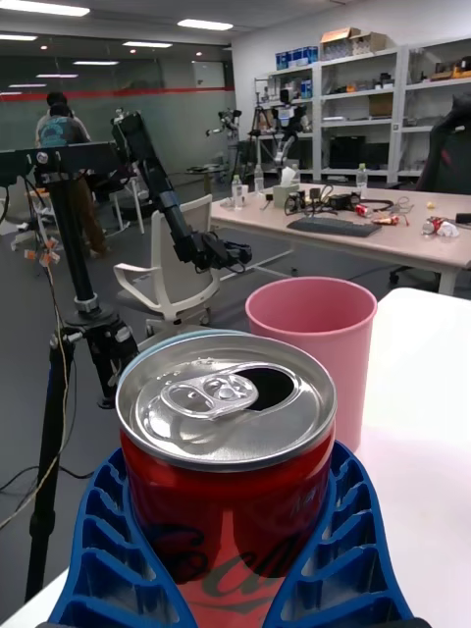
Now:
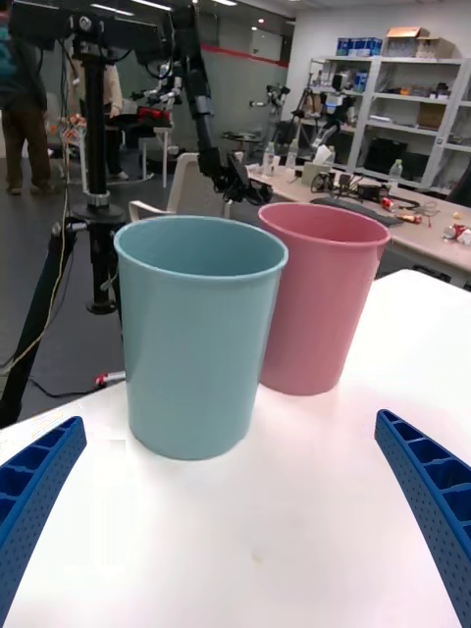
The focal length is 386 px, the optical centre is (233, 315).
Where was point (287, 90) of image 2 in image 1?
[239, 112]
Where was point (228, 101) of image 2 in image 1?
[185, 135]
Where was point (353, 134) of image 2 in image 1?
[312, 139]
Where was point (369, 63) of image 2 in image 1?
[310, 70]
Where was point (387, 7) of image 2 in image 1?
[314, 16]
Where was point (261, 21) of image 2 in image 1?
[199, 54]
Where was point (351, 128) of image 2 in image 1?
[308, 133]
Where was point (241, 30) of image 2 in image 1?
[183, 66]
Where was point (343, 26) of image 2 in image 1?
[278, 41]
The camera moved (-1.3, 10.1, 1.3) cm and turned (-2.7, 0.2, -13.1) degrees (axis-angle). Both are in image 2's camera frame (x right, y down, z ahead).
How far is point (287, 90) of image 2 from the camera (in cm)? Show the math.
Same point in image 1: (239, 112)
Lens distortion: small
Corrected for the turn = (239, 112) rotated by (2.7, -0.2, 13.1) degrees = (287, 95)
Parallax in y = 95 - 90 = 5 px, too small to triangulate
Depth by eye ≈ 711.3 cm
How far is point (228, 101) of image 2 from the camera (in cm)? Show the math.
Same point in image 1: (185, 135)
Lens distortion: small
Corrected for the turn = (185, 135) rotated by (2.7, -0.2, 13.1) degrees = (228, 106)
Parallax in y = 106 - 101 = 5 px, too small to triangulate
Depth by eye ≈ 716.8 cm
